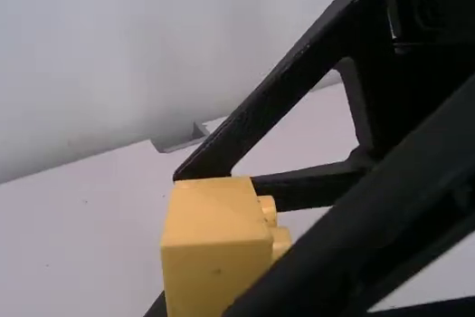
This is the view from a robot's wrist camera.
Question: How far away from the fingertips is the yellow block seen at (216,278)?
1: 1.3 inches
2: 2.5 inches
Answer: 1

